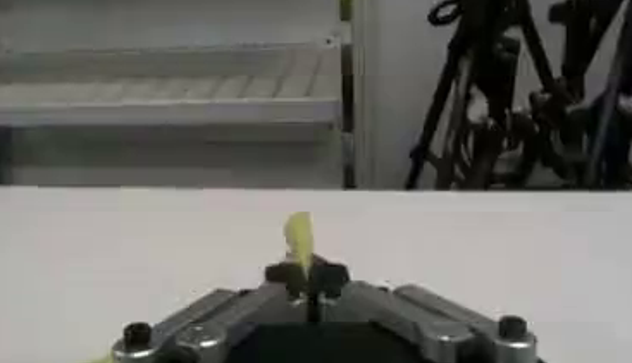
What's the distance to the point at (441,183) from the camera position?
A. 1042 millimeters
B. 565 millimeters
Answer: A
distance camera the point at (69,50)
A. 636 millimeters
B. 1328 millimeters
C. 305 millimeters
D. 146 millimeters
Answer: B
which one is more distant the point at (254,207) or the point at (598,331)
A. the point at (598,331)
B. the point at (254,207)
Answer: B
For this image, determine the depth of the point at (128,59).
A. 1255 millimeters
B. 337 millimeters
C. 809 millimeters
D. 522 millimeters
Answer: A
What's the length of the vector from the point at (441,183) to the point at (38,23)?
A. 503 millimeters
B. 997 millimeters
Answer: B
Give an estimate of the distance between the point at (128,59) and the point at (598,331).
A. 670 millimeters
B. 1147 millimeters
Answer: B
